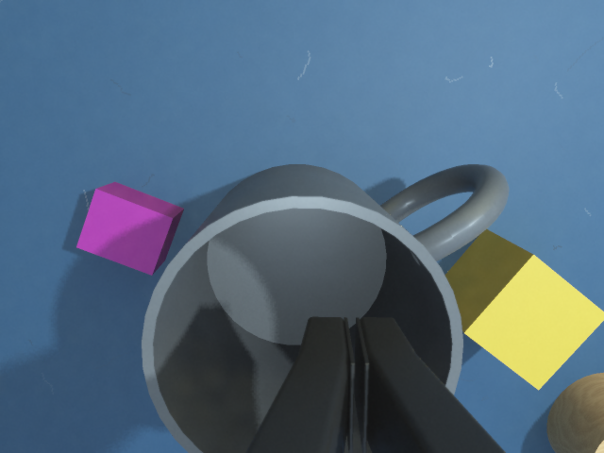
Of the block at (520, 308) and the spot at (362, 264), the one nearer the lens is the block at (520, 308).
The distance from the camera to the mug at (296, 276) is 23.0 centimeters.
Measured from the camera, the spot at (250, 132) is 22.1 centimeters away.
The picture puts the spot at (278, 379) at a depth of 20.3 centimeters.
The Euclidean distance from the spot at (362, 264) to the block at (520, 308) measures 6.8 centimeters.
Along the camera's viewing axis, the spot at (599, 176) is 22.9 centimeters out.
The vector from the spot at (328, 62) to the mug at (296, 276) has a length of 9.3 centimeters.
